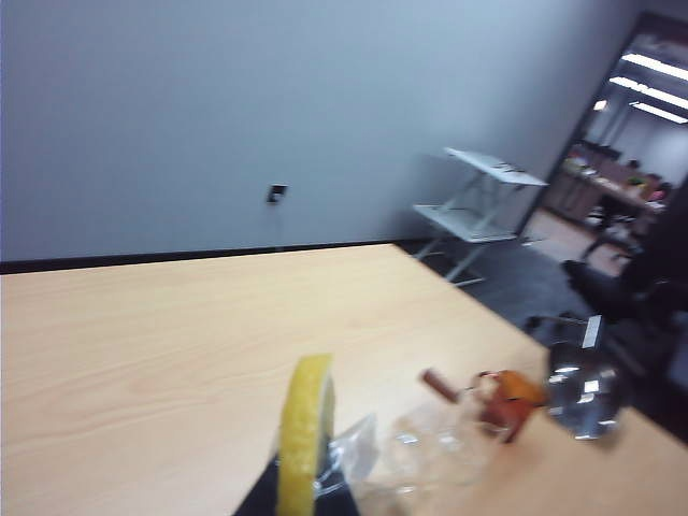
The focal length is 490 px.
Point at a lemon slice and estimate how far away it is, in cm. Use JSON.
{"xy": [303, 435], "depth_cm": 9.0}
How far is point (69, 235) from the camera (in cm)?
170.0
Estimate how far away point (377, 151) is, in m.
2.586
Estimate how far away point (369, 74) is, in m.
2.253
